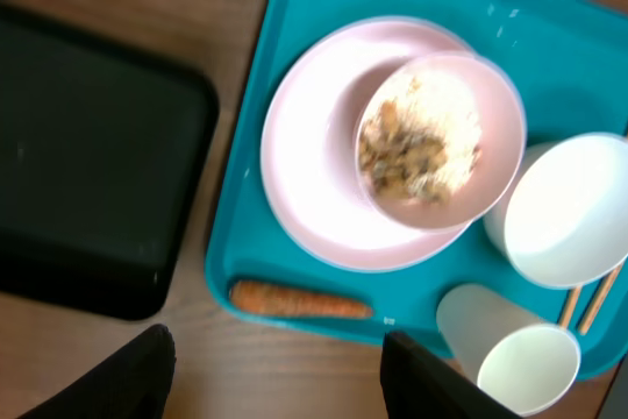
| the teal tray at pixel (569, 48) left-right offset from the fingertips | right by 0.229 m |
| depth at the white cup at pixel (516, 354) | 0.277 m |
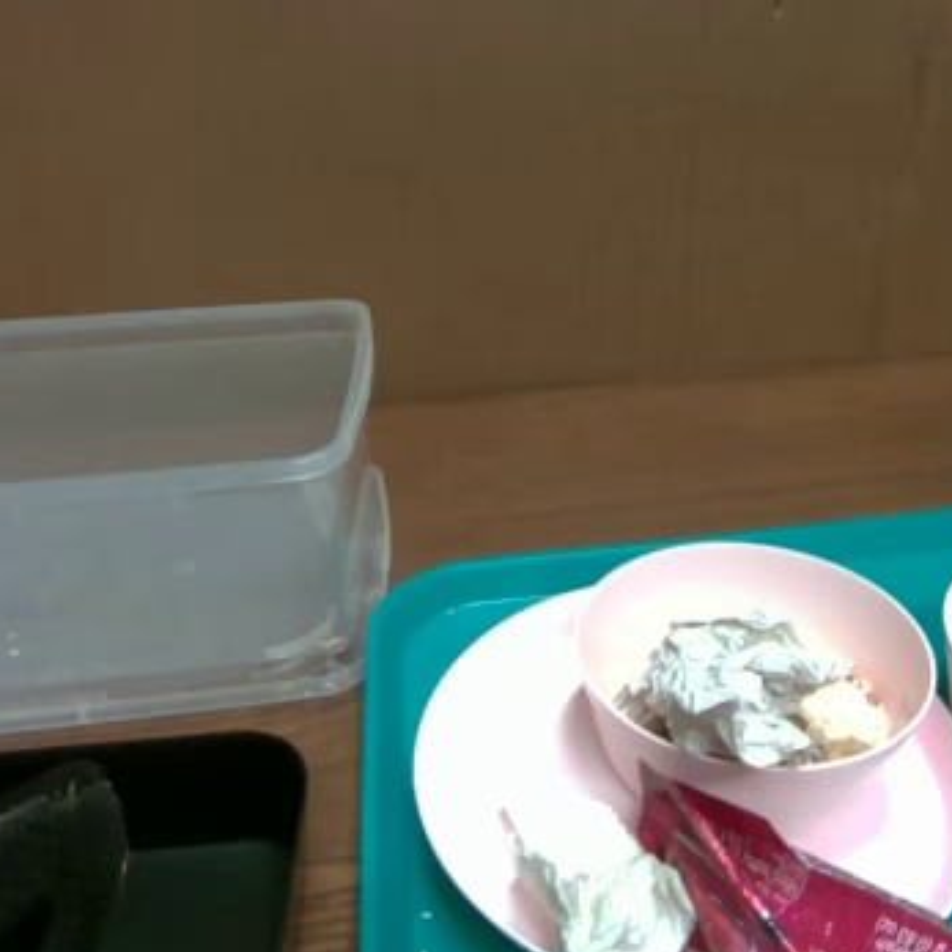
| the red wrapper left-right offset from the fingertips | right by 0.066 m |
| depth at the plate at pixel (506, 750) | 0.322 m |
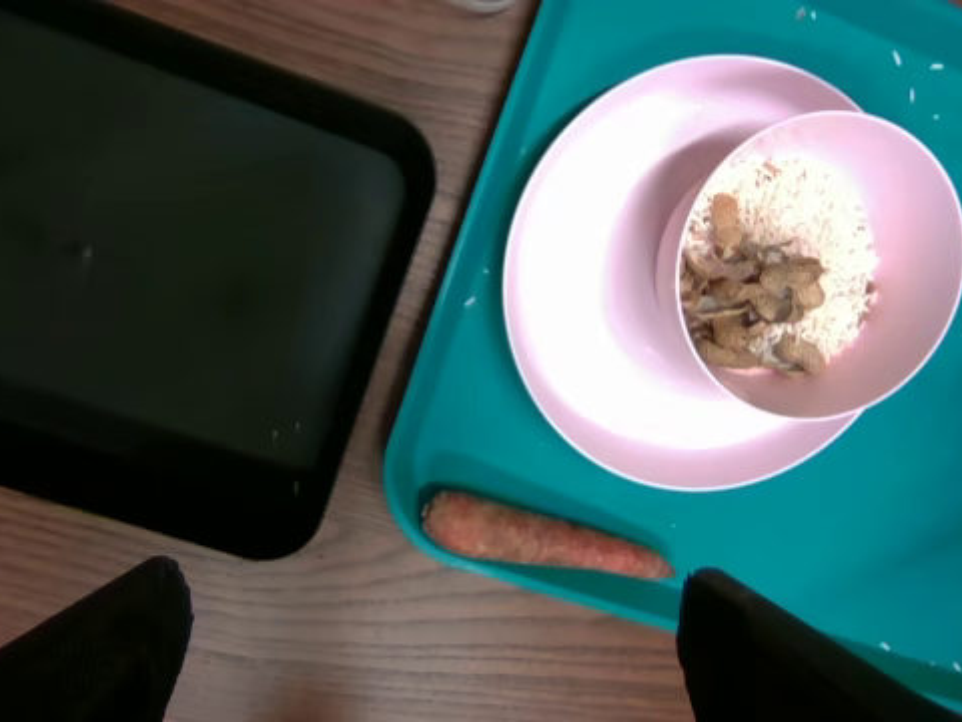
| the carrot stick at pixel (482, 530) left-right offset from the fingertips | right by 0.020 m |
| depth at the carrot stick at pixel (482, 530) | 0.286 m |
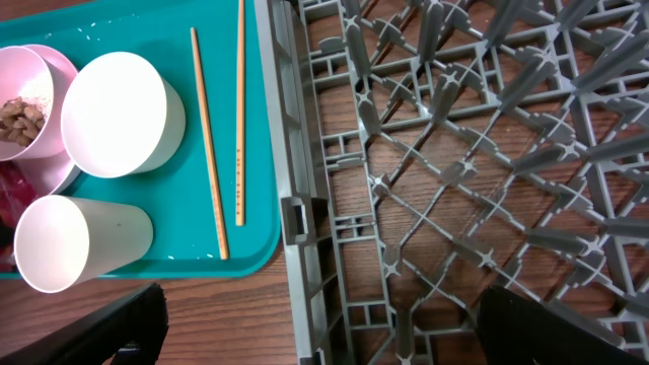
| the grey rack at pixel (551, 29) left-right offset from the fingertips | right by 0.176 m |
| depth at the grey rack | 0.252 m |
